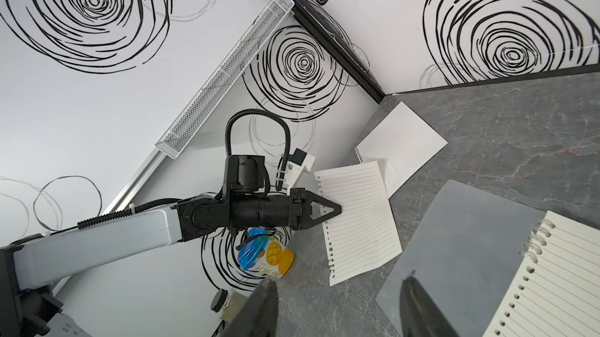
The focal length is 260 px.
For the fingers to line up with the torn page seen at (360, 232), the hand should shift 4.0 centimetres right.
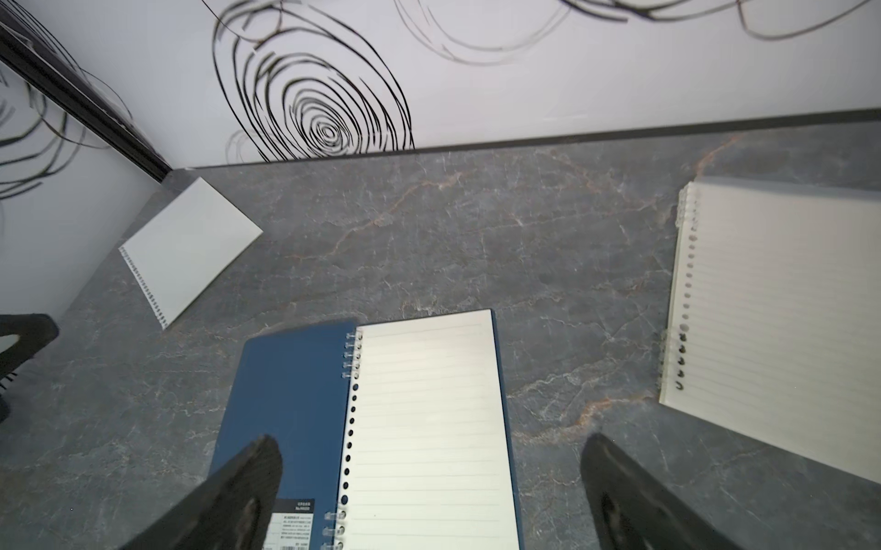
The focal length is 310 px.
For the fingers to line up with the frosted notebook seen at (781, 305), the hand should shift 27.1 centimetres right.
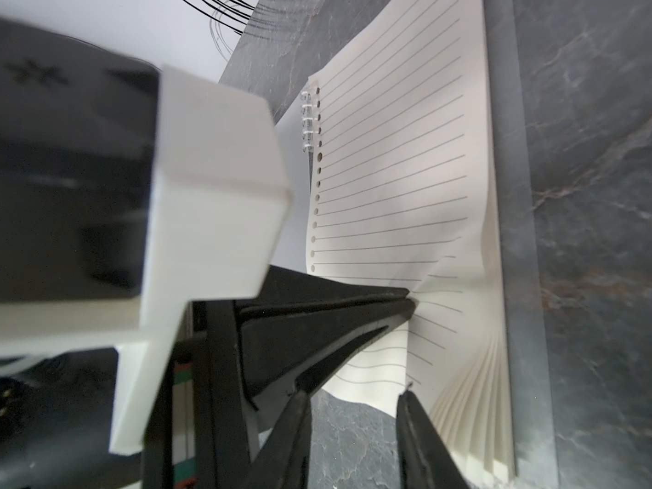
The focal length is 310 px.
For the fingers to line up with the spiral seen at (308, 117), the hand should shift 3.9 centimetres left.
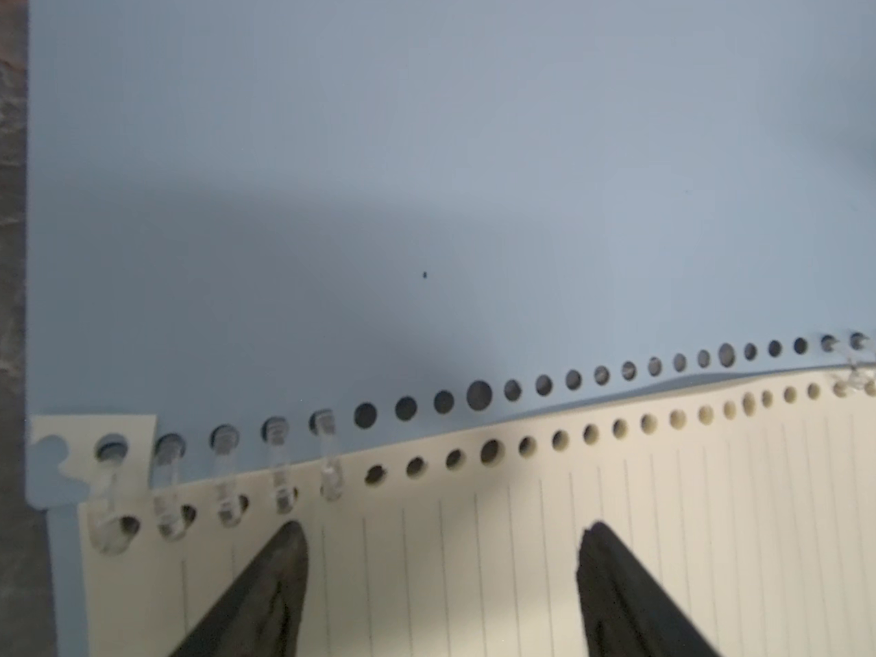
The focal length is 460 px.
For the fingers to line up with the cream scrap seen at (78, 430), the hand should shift 7.2 centimetres left.
